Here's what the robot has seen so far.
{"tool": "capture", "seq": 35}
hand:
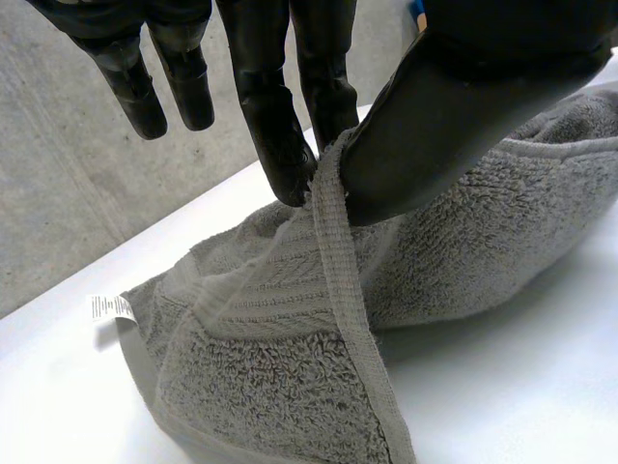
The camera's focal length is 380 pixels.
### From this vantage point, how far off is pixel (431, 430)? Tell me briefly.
Around 20.9 cm.

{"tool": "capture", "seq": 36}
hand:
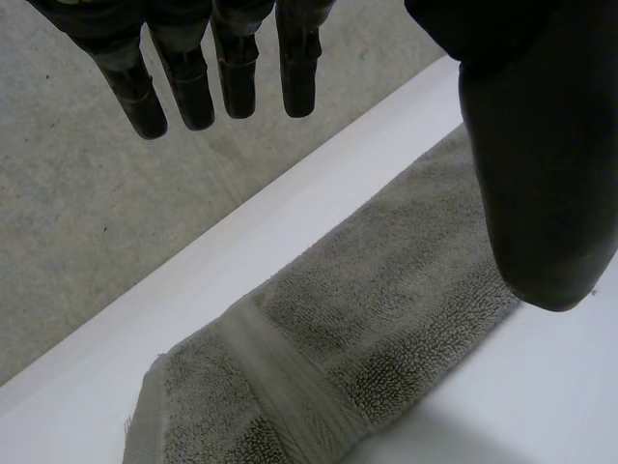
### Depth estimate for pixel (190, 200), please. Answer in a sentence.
I'd estimate 66.0 cm.

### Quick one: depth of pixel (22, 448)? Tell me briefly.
Around 36.9 cm.

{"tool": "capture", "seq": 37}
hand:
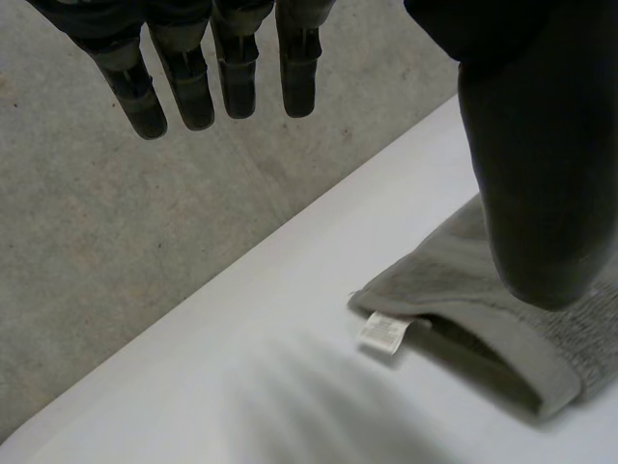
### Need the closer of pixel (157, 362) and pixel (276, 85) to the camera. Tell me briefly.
Pixel (157, 362), it seems.

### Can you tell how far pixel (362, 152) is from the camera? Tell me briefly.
80.0 cm from the camera.

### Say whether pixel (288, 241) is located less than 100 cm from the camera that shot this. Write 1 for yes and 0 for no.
1

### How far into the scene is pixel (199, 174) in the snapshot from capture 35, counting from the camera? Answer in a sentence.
The camera is 75.8 cm from pixel (199, 174) in the snapshot from capture 35.

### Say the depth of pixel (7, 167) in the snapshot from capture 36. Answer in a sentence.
The depth is 52.2 cm.

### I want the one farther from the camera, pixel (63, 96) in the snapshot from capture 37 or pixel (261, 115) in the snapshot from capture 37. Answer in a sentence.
Pixel (261, 115) in the snapshot from capture 37 is further away.

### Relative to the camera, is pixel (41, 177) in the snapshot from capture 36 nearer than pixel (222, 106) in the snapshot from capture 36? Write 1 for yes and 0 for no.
1

